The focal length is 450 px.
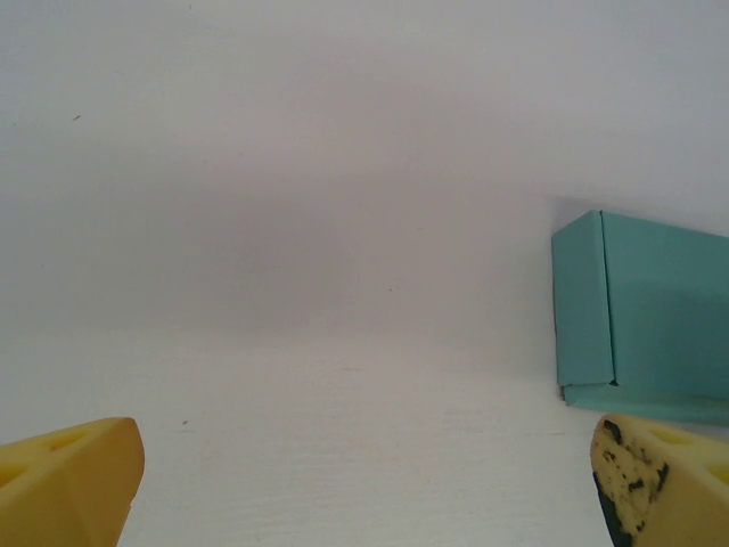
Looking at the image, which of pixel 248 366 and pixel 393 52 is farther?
pixel 393 52

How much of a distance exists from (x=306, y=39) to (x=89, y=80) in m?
0.135

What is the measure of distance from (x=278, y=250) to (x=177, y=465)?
120 millimetres

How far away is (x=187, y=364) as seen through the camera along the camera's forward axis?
0.226 m

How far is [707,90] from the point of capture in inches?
14.69

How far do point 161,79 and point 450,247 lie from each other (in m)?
0.202

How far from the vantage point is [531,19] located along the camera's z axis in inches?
13.70

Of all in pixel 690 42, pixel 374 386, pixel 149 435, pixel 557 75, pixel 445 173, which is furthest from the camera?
pixel 690 42

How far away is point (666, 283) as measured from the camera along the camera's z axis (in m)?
0.250

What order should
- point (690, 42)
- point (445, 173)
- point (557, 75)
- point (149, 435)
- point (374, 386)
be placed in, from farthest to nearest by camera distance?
point (690, 42)
point (557, 75)
point (445, 173)
point (374, 386)
point (149, 435)

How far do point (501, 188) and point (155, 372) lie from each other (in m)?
0.236

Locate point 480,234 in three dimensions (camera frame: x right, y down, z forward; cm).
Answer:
(7.6, -2.5, 28.5)

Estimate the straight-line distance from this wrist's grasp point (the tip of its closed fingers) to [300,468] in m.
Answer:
0.150

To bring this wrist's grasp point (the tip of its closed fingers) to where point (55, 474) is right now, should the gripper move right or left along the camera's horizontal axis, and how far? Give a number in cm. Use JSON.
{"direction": "left", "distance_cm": 5.2}

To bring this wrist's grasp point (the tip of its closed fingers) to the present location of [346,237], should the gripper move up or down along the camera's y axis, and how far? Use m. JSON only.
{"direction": "up", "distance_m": 0.056}

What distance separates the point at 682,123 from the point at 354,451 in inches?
14.17

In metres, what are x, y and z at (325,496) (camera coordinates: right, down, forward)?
(-0.018, 0.112, 0.223)

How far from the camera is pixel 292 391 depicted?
0.234m

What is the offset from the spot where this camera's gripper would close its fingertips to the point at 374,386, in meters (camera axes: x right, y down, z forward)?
(0.005, 0.027, 0.151)

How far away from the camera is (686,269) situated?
256 mm

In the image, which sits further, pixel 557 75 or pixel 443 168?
pixel 557 75

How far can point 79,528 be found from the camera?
0.077m

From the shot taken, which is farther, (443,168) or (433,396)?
(443,168)

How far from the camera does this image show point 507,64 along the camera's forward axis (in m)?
0.330

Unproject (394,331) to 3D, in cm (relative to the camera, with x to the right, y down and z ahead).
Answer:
(1.9, 3.3, 25.5)

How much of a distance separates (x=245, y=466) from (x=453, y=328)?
0.445 feet

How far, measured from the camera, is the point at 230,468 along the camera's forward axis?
21.7 cm
